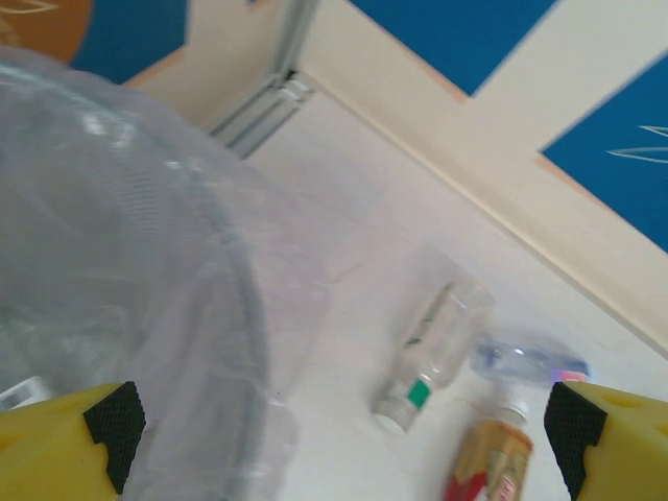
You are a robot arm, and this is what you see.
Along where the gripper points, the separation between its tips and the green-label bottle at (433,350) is 29.9 cm.
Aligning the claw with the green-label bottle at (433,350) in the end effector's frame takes 10.8 cm right and 23.0 cm down.
